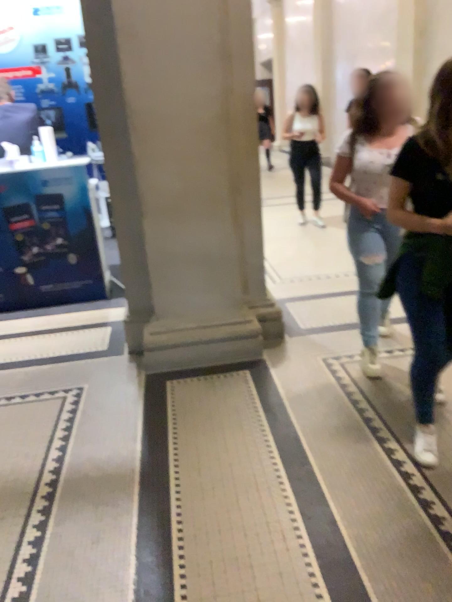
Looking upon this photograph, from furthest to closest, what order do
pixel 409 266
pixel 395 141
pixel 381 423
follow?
1. pixel 395 141
2. pixel 381 423
3. pixel 409 266

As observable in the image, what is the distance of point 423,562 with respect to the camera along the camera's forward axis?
5.49 feet

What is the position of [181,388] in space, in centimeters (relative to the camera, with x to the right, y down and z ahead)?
(-26, 50, 284)

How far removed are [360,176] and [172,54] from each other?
1139 mm

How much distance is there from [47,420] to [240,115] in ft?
6.41

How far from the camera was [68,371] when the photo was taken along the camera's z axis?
3.13 meters

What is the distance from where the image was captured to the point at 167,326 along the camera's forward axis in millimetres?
3018

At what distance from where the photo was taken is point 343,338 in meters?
3.25

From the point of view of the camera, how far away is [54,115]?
4.06 meters

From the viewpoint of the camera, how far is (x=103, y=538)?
186 cm

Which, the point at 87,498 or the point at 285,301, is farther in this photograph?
the point at 285,301

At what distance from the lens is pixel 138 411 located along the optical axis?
264 centimetres

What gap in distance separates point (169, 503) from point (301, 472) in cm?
55

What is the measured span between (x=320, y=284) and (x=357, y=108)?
1.80m

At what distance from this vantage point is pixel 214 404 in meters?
2.65

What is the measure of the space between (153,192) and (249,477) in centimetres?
155

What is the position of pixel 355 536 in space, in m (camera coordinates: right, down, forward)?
(0.45, 0.83, 1.78)

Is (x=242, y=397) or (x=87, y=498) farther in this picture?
(x=242, y=397)

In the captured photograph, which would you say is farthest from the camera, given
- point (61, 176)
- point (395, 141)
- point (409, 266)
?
point (61, 176)

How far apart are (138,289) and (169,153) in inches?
34.1

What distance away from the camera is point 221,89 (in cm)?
266

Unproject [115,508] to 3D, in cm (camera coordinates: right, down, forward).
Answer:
(-44, 82, 200)

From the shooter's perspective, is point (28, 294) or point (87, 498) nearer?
point (87, 498)
